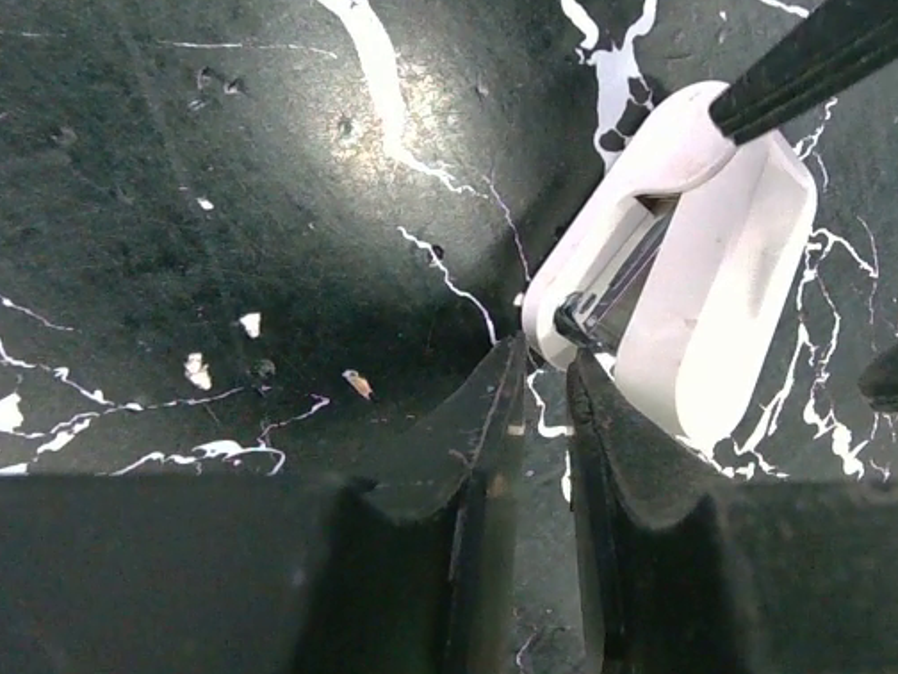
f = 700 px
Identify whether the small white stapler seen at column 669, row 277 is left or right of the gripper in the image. Right
